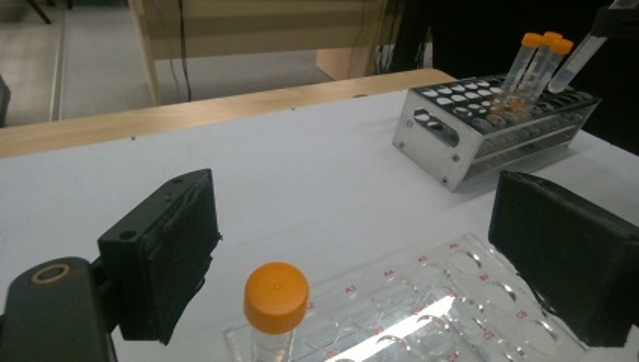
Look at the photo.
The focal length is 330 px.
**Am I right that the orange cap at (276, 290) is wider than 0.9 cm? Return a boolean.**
True

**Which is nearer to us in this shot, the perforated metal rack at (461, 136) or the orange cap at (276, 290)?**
The orange cap

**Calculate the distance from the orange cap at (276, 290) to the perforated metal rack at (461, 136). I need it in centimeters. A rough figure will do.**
28 cm

